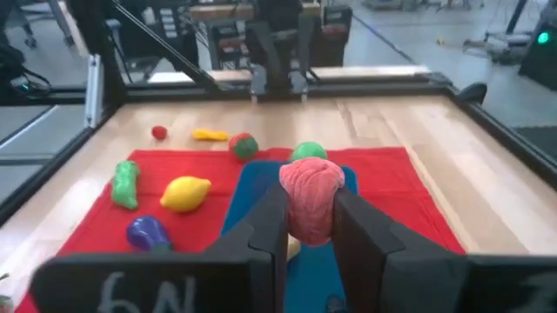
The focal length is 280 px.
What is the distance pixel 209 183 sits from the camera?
366mm

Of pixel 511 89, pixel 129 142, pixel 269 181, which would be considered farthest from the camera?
pixel 511 89

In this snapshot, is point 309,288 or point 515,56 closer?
point 309,288

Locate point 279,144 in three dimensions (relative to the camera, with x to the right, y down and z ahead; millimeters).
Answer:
(5, -19, 482)

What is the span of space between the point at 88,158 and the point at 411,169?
512 mm

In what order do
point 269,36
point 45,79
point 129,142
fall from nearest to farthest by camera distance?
point 269,36, point 129,142, point 45,79

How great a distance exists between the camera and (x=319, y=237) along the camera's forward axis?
0.099 meters

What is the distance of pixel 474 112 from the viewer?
532 millimetres

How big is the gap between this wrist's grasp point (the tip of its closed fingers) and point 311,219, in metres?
0.012

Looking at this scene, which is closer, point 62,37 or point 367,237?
point 367,237

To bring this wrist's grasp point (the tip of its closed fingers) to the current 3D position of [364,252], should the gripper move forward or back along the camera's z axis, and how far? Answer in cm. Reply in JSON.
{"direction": "back", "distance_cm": 3.8}

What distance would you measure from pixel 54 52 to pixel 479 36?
17.774 feet

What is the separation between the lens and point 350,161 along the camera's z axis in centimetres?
43.6

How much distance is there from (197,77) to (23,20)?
4790 millimetres

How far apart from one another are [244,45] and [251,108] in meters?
0.205

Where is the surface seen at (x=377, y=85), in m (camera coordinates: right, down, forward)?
(0.226, -0.159, 0.636)

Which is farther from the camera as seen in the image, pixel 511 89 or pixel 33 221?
pixel 511 89

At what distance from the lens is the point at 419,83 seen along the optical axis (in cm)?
64.4

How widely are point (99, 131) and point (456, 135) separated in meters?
0.655

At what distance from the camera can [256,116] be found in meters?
0.567

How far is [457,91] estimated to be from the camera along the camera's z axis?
591mm

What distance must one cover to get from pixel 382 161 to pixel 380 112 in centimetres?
17.0

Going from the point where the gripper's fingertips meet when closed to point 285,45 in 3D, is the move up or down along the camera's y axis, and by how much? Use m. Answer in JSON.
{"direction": "up", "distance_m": 0.176}

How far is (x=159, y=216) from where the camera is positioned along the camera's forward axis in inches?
13.93

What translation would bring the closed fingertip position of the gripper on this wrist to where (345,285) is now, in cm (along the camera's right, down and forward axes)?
(1.0, 2.1, -2.4)

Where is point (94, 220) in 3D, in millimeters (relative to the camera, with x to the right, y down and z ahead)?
(-228, 80, 351)

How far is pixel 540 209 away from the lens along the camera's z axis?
0.348m
